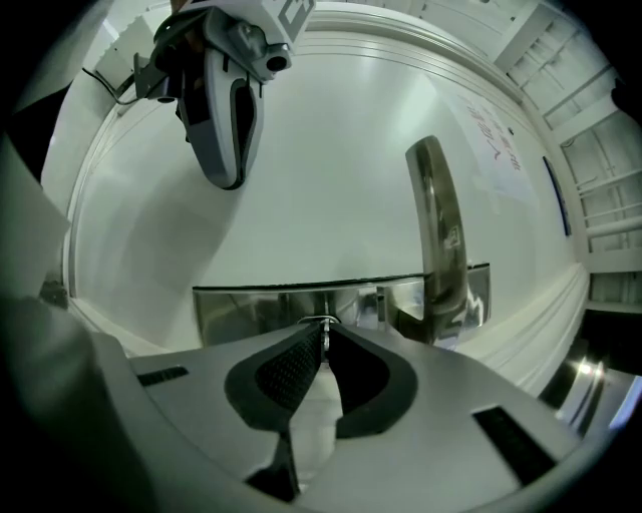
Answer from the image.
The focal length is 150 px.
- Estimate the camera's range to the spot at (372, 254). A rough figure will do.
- 13 cm
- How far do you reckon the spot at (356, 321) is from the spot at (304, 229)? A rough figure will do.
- 9 cm
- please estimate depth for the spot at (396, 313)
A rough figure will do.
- 11 cm
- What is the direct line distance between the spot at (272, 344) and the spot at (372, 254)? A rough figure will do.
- 11 cm
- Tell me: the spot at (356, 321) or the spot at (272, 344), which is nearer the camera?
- the spot at (272, 344)
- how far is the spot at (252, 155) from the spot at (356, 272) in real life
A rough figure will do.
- 14 cm
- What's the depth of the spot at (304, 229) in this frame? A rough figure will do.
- 14 cm
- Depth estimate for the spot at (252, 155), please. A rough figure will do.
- 12 cm
